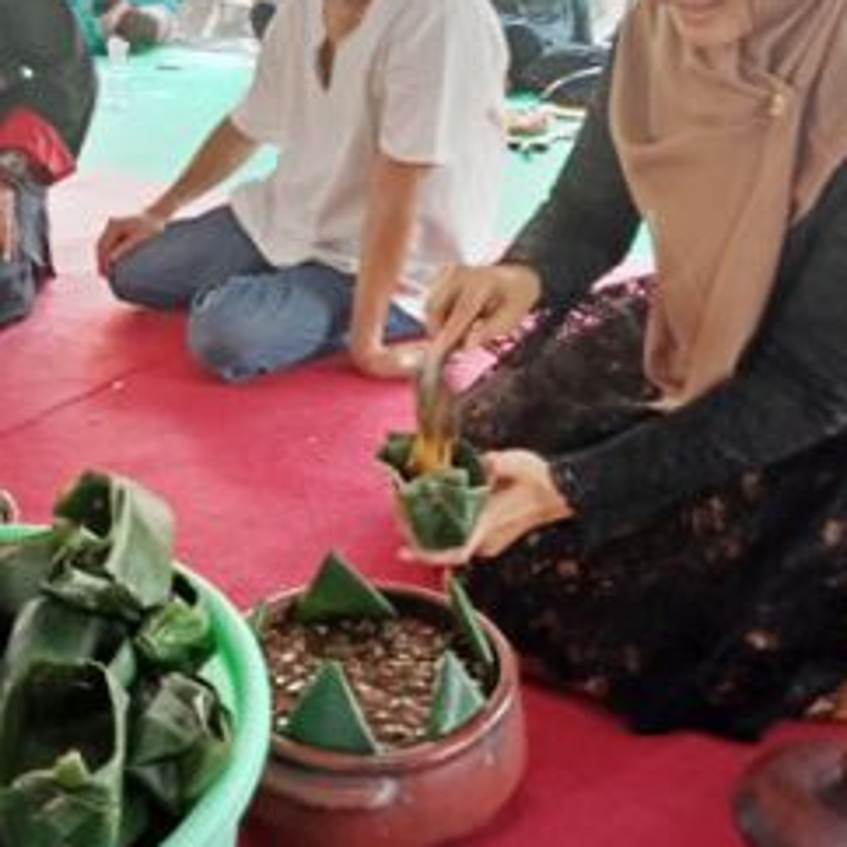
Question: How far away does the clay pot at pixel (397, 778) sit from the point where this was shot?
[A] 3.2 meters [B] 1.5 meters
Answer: [B] 1.5 meters

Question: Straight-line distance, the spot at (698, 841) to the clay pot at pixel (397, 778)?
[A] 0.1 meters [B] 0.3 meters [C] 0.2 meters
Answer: [B] 0.3 meters

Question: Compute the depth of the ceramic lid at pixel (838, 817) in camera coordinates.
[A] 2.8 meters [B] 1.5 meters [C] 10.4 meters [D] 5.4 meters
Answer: [B] 1.5 meters

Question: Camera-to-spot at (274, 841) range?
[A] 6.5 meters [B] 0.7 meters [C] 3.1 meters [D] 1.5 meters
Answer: [D] 1.5 meters

